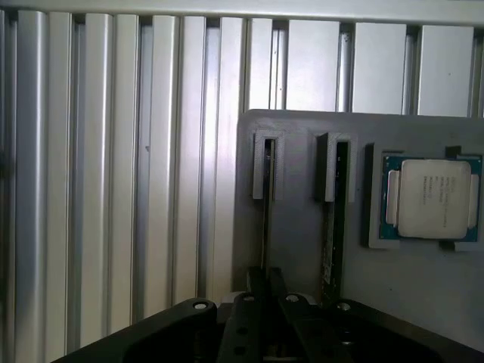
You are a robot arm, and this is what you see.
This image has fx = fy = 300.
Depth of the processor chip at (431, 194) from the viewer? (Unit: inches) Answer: Close to 6.1 inches.
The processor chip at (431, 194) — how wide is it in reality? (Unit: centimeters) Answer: Approximately 5.2 centimeters.
